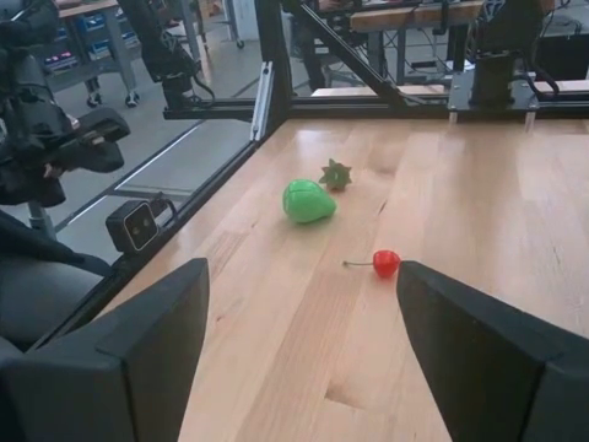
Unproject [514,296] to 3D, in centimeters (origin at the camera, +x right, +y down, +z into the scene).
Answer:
(18.3, 6.3, 34.2)

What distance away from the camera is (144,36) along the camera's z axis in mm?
748

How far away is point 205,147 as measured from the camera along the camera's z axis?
9.949 feet

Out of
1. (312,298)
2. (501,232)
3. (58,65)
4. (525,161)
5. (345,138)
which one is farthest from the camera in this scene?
(58,65)

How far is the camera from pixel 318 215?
0.46m

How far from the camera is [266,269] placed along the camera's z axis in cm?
40.6

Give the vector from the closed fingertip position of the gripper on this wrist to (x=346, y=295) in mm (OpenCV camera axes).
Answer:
(43, 49, 255)

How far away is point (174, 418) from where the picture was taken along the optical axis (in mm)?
76

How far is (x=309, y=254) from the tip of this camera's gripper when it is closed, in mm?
309

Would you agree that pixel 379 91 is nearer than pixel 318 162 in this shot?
No

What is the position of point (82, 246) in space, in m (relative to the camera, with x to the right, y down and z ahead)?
(-1.123, 0.133, 2.031)

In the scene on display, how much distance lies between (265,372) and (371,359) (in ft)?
0.27

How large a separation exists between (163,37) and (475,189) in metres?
0.63

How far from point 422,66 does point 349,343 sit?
141.80 inches

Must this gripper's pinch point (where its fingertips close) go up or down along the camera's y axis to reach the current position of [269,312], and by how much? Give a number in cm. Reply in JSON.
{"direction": "down", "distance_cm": 6.4}

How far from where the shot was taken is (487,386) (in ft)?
0.24

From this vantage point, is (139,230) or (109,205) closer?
(139,230)

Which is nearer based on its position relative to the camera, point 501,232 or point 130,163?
point 501,232

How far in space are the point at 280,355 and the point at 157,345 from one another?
0.872ft

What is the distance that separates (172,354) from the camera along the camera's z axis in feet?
0.24

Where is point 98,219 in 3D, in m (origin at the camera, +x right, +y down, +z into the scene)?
(-1.149, -0.011, 2.254)

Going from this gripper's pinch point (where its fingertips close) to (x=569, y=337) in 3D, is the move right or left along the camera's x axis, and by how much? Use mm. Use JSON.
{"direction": "right", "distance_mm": 42}

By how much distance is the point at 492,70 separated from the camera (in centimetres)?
62.6

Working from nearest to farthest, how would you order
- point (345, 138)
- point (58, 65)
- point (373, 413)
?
point (373, 413) → point (345, 138) → point (58, 65)

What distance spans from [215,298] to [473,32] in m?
0.56

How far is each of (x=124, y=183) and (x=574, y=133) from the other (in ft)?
8.52

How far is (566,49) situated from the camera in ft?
7.07
